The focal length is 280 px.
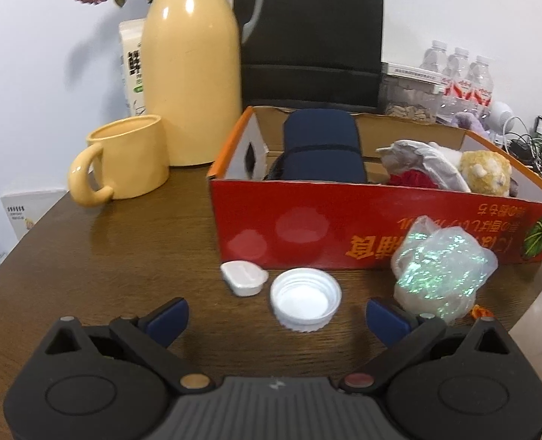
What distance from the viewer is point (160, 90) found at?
304mm

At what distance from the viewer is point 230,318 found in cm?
16.2

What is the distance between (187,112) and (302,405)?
33.8 centimetres

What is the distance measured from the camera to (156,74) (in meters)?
0.294

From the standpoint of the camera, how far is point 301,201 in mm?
160

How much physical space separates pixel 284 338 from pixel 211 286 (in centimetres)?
6.3

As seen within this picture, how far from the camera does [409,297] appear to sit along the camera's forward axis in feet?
0.445

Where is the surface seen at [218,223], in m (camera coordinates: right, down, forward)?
(-0.033, 0.002, 0.174)

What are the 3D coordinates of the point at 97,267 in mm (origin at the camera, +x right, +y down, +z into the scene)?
(-144, 38, 198)

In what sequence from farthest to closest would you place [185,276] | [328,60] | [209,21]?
[328,60] → [209,21] → [185,276]

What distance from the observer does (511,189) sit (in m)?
0.243

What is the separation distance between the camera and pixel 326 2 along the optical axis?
35.2cm

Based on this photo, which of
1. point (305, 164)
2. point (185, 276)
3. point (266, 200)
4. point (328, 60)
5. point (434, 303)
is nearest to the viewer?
point (434, 303)

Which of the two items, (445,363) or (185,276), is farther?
(185,276)

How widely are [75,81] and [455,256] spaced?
0.804 meters

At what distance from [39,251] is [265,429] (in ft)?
0.958

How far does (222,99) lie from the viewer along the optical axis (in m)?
0.334

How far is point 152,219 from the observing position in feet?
0.836

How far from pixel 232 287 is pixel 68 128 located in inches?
28.79

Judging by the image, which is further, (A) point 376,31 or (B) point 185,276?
(A) point 376,31

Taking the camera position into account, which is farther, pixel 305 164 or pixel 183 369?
pixel 305 164

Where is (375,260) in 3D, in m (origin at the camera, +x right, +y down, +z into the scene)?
(0.074, 0.028, 0.187)

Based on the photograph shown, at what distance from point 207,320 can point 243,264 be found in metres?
0.044
